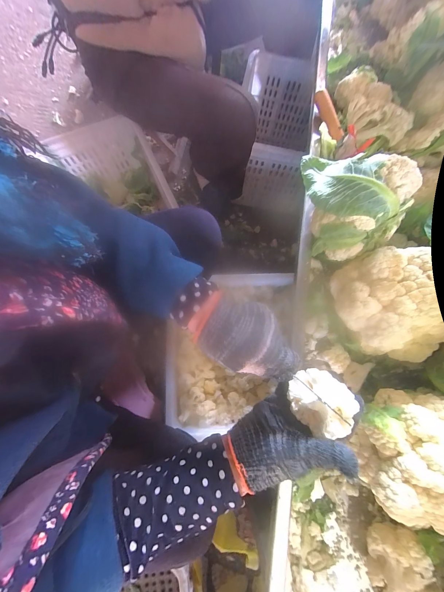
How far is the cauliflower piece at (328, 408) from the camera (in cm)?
26.4
